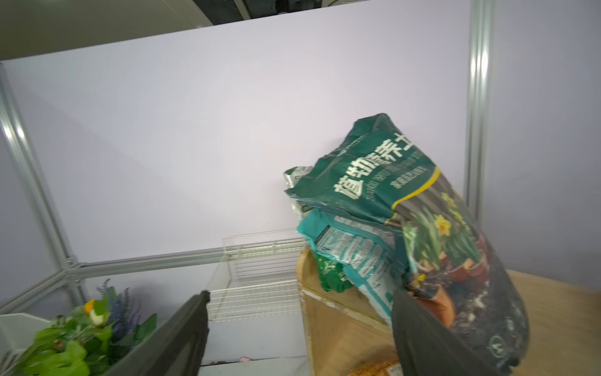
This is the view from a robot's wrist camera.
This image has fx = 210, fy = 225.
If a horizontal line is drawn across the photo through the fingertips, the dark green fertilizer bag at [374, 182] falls above it.
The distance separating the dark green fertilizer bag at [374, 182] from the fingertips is 7.4 inches.
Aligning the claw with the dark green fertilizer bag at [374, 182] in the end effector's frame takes 3.5 inches right and 0.9 inches down.
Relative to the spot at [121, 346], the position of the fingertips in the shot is higher.
